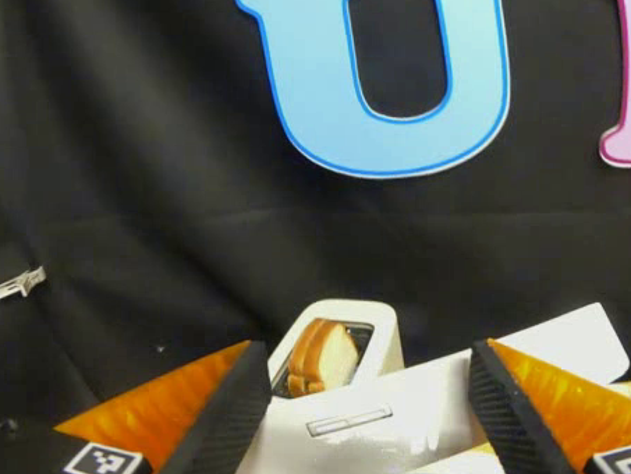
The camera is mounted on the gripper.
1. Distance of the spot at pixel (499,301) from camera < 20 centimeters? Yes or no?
no
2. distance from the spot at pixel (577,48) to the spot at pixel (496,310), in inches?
about 15.3 inches
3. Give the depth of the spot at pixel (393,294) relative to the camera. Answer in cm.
about 59.1 centimeters
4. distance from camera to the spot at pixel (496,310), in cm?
about 55.9 centimeters
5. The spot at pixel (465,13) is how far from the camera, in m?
about 0.397 meters
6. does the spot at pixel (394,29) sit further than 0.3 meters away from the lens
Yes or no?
yes
